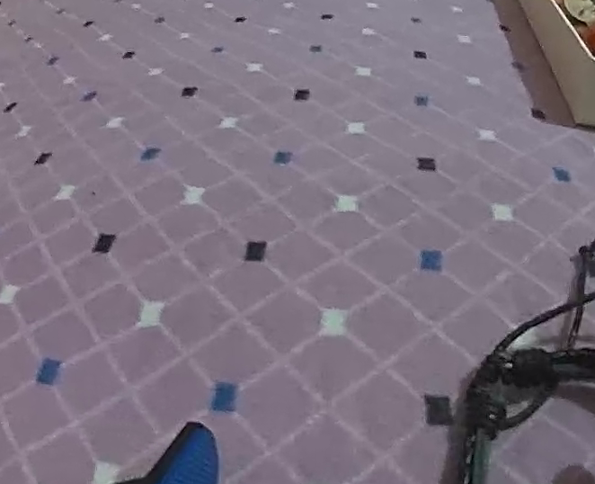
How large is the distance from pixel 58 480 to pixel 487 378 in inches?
4.35

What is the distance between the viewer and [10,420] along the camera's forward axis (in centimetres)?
13.3

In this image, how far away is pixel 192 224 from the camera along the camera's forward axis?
7.26 inches

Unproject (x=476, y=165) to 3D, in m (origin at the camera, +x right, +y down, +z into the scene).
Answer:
(0.067, -0.029, 0.201)

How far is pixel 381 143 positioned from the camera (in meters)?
0.214

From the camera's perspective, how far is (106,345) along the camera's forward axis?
15.0 cm

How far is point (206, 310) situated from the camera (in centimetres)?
15.7

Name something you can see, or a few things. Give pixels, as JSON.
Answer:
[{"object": "black cord bracelets", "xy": [556, 453]}]

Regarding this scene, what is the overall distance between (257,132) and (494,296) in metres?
0.118

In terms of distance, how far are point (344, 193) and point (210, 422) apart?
0.093 metres

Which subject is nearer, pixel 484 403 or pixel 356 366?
pixel 484 403

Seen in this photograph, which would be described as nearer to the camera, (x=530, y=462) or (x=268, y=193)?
(x=530, y=462)

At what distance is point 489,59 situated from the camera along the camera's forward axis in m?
0.270

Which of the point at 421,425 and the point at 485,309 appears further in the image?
the point at 485,309

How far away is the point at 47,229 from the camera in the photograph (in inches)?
7.41

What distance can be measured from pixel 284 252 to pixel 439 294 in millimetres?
49

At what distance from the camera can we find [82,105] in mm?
255

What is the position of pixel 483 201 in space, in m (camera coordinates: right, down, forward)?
(0.064, -0.015, 0.186)
